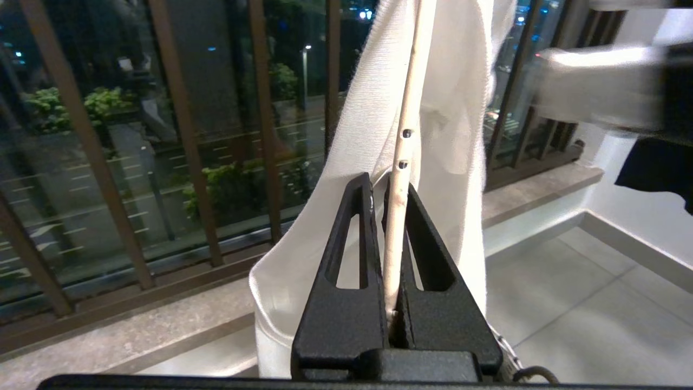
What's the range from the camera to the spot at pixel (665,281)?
1162 millimeters.
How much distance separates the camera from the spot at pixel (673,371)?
906 millimeters.
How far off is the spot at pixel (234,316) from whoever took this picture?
662 millimeters.
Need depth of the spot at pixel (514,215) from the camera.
1027 millimeters.
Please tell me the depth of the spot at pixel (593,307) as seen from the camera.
1075 millimeters.
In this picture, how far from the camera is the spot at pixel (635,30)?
1039 millimeters.
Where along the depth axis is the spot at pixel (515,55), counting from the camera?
855 millimeters.
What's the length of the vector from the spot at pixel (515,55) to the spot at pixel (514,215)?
443 millimeters.
